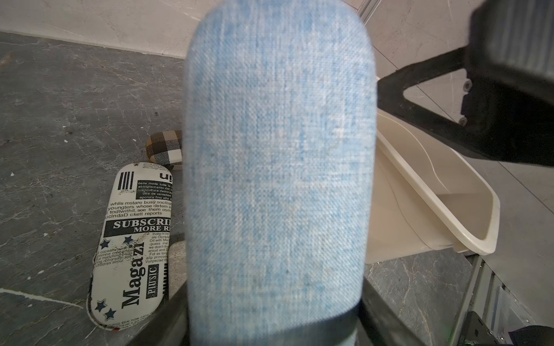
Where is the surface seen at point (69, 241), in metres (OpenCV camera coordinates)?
(-0.220, 0.076, 0.206)

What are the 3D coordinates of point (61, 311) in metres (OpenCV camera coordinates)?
(-0.197, 0.126, 0.177)

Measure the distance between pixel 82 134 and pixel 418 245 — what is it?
19.16 inches

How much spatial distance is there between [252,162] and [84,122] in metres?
0.36

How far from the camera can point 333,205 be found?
0.198 feet

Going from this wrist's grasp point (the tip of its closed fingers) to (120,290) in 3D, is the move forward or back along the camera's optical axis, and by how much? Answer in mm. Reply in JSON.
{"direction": "forward", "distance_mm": 83}

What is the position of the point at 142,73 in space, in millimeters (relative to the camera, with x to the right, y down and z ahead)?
(-266, -170, 383)

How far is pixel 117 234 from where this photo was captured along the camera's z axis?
0.20 m

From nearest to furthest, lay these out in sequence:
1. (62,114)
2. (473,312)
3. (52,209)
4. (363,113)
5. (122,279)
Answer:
1. (363,113)
2. (122,279)
3. (52,209)
4. (62,114)
5. (473,312)

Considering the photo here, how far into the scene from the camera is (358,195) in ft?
0.21

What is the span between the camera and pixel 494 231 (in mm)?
241

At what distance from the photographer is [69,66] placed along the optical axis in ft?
1.06

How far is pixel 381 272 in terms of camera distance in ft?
1.17

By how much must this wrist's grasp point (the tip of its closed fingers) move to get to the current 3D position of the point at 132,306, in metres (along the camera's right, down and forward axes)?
(-0.132, 0.071, 0.083)

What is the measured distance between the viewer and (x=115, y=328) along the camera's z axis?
0.17 metres

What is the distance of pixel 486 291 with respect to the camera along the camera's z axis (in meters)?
0.46

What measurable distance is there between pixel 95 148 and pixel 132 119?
0.231 feet

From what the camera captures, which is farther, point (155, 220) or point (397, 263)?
point (397, 263)

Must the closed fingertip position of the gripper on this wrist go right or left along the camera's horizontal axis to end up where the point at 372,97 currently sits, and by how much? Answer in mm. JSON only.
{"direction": "right", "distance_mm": 30}

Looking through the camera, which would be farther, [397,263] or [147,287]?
[397,263]

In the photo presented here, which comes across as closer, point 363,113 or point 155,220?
point 363,113

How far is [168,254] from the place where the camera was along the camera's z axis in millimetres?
210

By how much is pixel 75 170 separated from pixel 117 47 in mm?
300

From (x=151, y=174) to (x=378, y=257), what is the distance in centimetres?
36.1

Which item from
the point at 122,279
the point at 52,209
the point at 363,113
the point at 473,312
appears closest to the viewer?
the point at 363,113

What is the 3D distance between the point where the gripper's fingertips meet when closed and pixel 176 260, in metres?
0.16

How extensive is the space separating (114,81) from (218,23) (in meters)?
0.41
